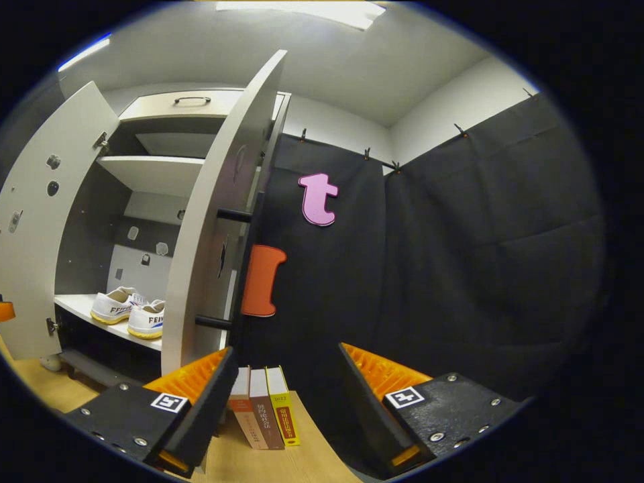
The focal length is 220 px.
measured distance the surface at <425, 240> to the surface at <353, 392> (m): 0.841
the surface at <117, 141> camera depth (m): 0.362
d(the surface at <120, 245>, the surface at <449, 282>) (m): 1.201
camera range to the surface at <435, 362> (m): 0.559
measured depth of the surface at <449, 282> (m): 0.669
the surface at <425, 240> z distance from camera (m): 0.817
